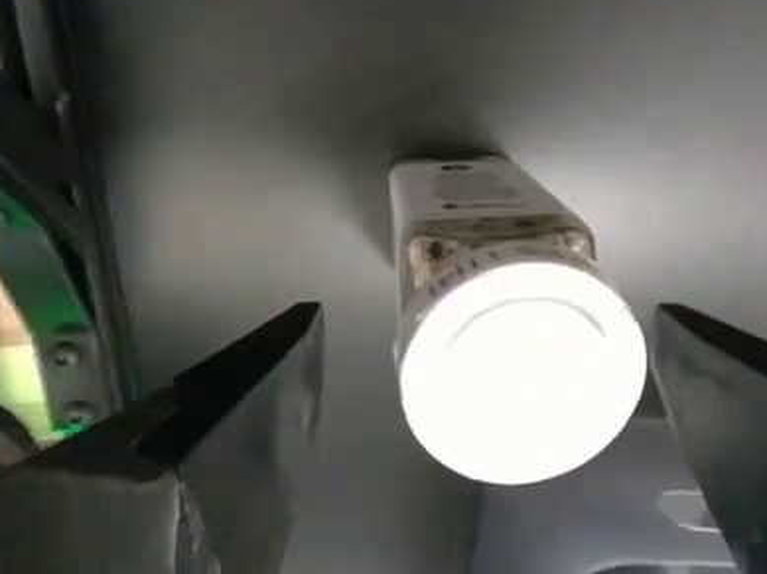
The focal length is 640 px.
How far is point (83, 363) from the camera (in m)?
0.196
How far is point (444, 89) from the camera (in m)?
0.206
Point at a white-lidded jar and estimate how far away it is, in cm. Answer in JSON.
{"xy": [515, 348], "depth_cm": 11.5}
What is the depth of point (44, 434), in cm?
22.0
